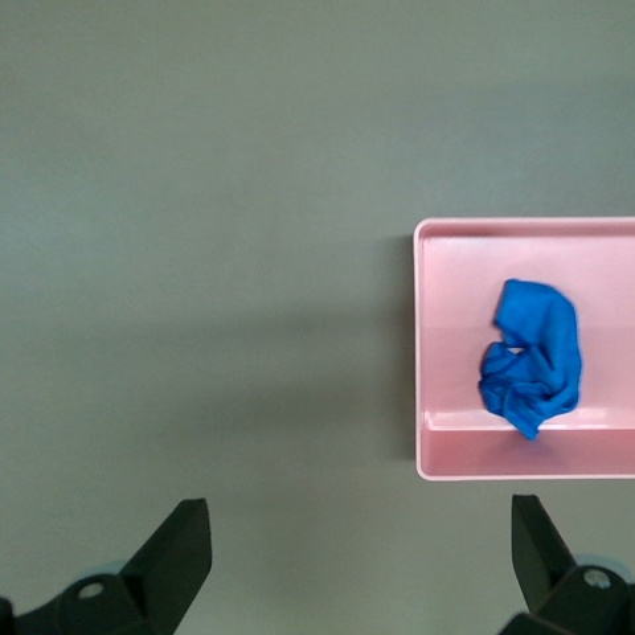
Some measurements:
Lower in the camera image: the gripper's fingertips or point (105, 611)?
point (105, 611)

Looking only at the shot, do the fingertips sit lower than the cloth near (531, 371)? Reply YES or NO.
YES

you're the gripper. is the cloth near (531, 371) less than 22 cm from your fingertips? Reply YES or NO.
NO

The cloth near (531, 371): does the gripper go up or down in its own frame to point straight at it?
down

